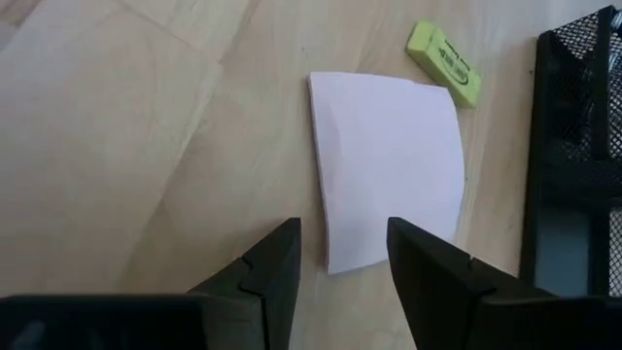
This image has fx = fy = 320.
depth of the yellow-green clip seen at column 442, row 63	0.152 m
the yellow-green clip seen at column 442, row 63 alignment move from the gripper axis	right by 0.053 m, then up by 0.054 m
